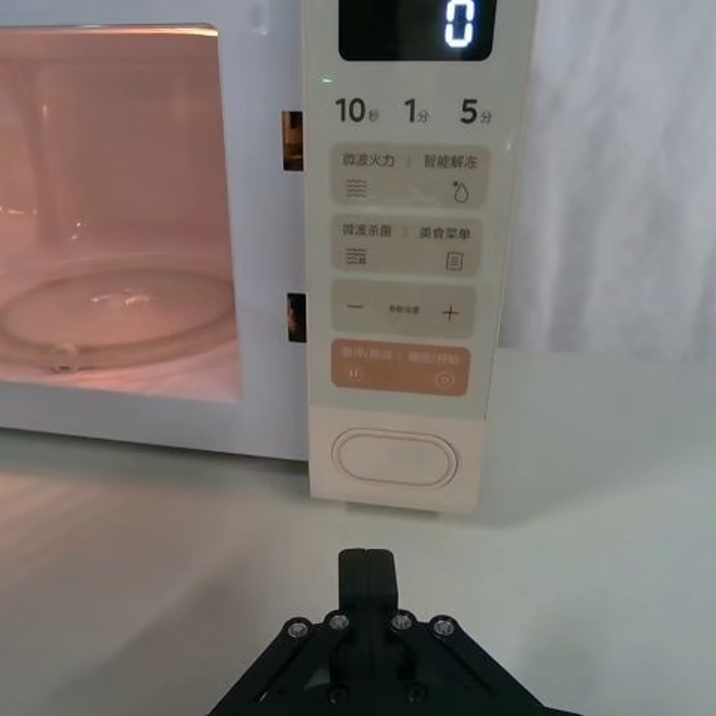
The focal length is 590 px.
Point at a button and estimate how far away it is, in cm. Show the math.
Pixel: (400, 458)
Opposite edges: (331, 452), (456, 463)
Size in pixels = √((456 - 331)² + (463 - 452)²) = 125 px
True size ≈ 5.7 cm
Depth = focal length · true size / size in pixels = 590 · 5.7 / 125 = 26.9 cm
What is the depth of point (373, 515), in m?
0.298
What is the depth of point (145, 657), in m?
0.222
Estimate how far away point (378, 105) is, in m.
0.208
